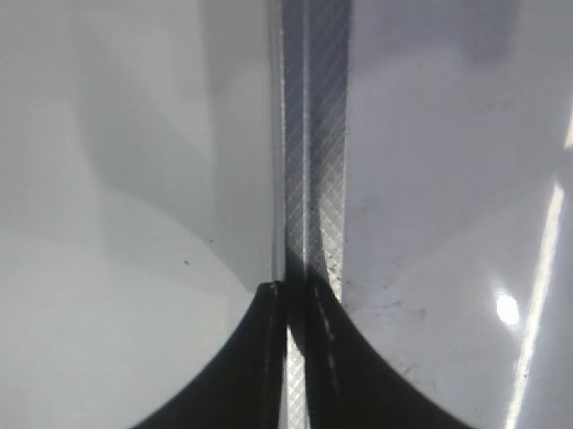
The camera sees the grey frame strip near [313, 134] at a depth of 108mm.
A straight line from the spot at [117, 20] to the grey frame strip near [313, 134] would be 51mm long.
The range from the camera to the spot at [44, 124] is 105mm.
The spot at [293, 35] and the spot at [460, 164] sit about 54mm from each other.
